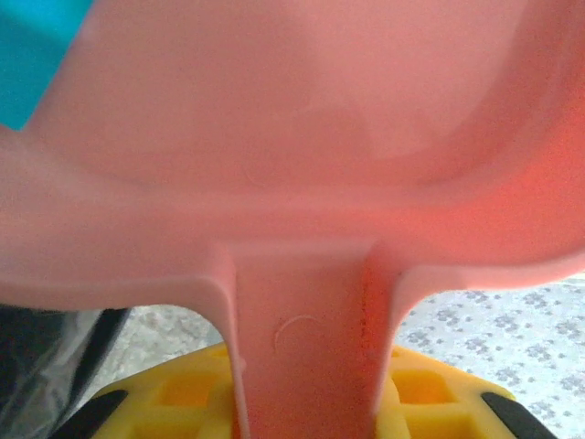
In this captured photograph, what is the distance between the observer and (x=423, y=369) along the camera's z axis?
0.229 ft

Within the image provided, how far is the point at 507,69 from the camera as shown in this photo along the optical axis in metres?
0.078

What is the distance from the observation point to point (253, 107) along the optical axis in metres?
0.075

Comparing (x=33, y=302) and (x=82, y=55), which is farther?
(x=82, y=55)

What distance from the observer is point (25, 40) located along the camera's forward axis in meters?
0.066

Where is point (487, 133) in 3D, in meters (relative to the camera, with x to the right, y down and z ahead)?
(0.043, -0.020, 0.080)

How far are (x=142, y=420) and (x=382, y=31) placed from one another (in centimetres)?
8.5

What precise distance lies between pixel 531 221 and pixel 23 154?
99mm

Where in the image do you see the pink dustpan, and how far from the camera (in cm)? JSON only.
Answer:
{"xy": [303, 183], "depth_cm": 7.9}

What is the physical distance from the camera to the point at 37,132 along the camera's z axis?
2.82 inches

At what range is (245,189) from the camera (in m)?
0.078

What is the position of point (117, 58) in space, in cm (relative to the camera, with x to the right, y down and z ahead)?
(-3.5, -3.2, 7.0)

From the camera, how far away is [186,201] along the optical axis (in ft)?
0.249

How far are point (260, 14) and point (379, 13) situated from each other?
2.5 centimetres

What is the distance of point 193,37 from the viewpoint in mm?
70

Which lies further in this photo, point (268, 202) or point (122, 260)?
point (268, 202)
